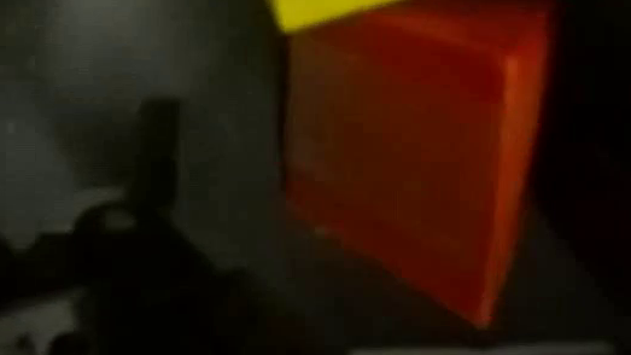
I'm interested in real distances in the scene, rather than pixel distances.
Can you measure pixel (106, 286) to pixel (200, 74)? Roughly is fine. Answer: 81 mm
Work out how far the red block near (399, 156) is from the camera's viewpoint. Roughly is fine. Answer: 158 mm
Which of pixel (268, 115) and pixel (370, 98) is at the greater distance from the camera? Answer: pixel (268, 115)
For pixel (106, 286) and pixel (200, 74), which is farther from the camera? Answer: pixel (200, 74)
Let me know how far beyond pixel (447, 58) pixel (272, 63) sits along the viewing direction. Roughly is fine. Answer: 34 mm
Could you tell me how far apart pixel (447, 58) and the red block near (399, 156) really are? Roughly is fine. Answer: 21 mm
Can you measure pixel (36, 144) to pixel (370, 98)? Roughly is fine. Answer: 69 mm
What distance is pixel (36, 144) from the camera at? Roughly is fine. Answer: 175 mm
